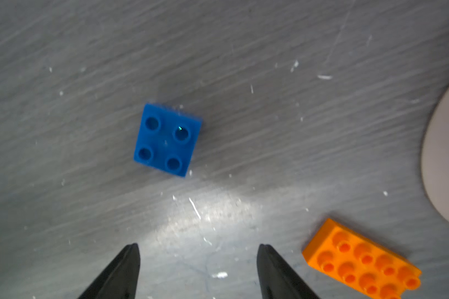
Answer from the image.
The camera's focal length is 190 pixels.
For the blue brick at x=169, y=130 to end up at the orange lego brick at x=350, y=258, does it shift right or left?
Right.
Image-space vertical direction needed to move the blue brick at x=169, y=130 onto the orange lego brick at x=350, y=258: up or down?
Down.
Does a 5 centimetres forward stroke of the gripper leave the fingertips short of the blue brick at x=169, y=130? Write 1 for yes and 0 for no.
0
